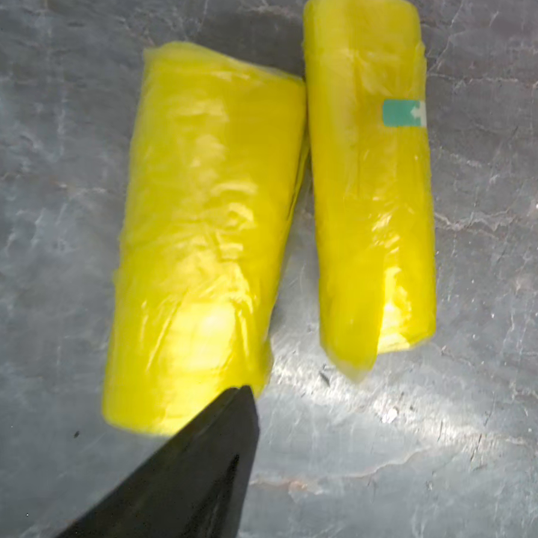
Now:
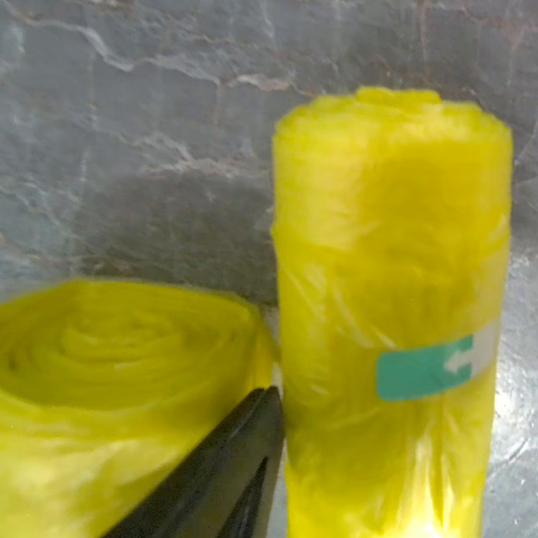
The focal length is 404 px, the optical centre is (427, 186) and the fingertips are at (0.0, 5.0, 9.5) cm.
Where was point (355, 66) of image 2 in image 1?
out of view
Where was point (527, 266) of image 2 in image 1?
[465, 87]
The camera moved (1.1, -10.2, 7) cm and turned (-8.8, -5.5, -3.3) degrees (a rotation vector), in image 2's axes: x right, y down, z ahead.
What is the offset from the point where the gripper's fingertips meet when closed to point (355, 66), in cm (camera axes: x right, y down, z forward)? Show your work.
In image 1: out of view, so can't triangulate
Depth ≈ 10.7 cm
Right of the camera ≈ -1.9 cm
Down from the camera ≈ -3.0 cm
From the fingertips = (right, down, depth) - fingertips = (-1.9, -3.0, 10.7) - (0.0, 5.0, 9.5) = (-1.9, -8.0, 1.2) cm
Between the fingers? no
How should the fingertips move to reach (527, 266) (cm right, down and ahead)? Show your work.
In image 1: (465, 87)
Lens distortion: small
Corrected for the turn = (465, 87) rotated by (8.8, 5.5, 3.3) degrees = (516, 20)
Parallax in y = 20 - 266 = -246 px
Pixels from centre = 20 - 186 = -166 px
Depth = (focal length * move down - pixels from centre * move ahead) / parallax = (404 * (-10.2) - (-166) * 7) / (-246) = (-4120.8 - (-1162)) / (-246) = -2958.8 / (-246) = 12.0 cm
Right of the camera ≈ 3.0 cm
Down from the camera ≈ 2.2 cm
From the fingertips = (right, down, depth) - fingertips = (3.0, 2.2, 12.0) - (0.0, 5.0, 9.5) = (3.0, -2.8, 2.5) cm
Between the fingers? no
